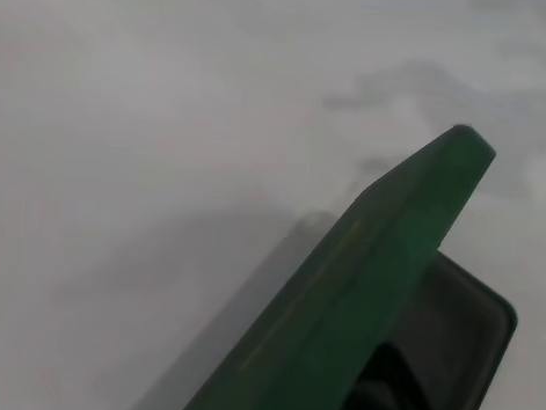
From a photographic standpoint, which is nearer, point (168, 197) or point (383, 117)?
point (168, 197)

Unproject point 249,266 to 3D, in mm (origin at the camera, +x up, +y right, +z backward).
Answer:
(-24, -9, -278)

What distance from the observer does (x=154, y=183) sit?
0.943 feet

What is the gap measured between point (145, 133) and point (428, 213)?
0.141 meters

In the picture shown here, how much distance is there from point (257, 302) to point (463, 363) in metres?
0.081

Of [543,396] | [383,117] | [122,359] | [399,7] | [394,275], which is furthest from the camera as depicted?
[399,7]

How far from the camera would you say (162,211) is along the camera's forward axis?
281mm

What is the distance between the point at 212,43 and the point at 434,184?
171 millimetres

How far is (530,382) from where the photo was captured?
28.6 centimetres

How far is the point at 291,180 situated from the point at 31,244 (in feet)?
0.367

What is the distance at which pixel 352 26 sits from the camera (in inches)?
15.31

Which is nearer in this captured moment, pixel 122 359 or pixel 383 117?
pixel 122 359

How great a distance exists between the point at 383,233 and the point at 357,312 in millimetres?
25

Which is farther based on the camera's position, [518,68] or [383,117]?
[518,68]

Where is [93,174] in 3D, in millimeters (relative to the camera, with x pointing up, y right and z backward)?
(12, -71, -281)

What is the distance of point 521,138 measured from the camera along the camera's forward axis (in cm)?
37.6

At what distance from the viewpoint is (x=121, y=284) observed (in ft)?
0.844

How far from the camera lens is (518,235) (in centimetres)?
33.2

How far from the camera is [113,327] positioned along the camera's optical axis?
0.247 meters

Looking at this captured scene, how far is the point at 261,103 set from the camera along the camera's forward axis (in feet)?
1.090

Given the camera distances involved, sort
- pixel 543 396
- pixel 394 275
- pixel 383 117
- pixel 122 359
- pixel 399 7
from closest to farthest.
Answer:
pixel 394 275 → pixel 122 359 → pixel 543 396 → pixel 383 117 → pixel 399 7

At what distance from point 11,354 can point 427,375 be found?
0.473ft

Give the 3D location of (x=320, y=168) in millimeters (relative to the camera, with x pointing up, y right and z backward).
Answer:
(17, 22, -320)
